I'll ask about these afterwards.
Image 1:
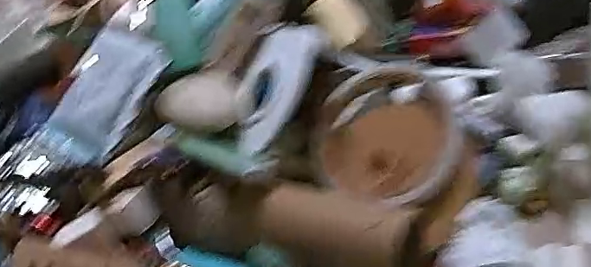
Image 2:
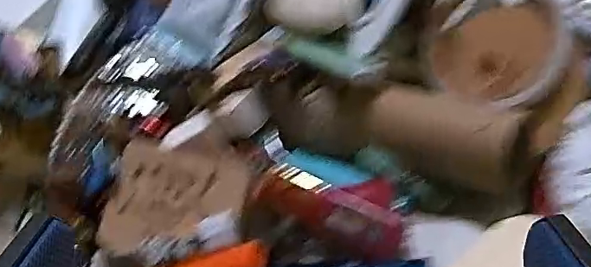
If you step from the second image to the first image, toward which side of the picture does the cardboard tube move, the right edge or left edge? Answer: Left edge
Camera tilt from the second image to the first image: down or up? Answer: Up
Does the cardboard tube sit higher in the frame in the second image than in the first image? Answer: Yes
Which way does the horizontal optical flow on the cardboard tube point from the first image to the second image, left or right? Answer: Right
